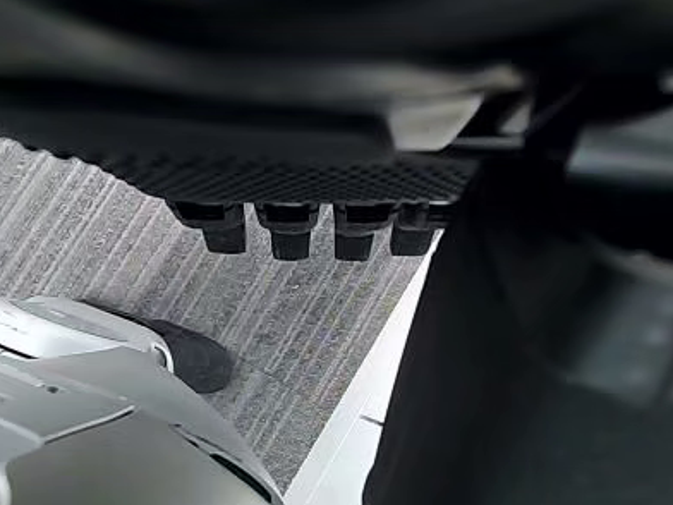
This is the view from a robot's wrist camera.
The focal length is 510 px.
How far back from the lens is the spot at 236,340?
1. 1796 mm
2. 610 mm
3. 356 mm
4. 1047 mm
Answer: 2
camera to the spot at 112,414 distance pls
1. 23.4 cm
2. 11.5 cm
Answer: 2
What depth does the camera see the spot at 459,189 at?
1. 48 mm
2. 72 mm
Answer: 2
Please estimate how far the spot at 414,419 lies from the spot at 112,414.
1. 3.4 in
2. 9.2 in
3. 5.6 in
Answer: 1
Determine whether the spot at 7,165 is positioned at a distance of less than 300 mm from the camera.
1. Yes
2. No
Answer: 2
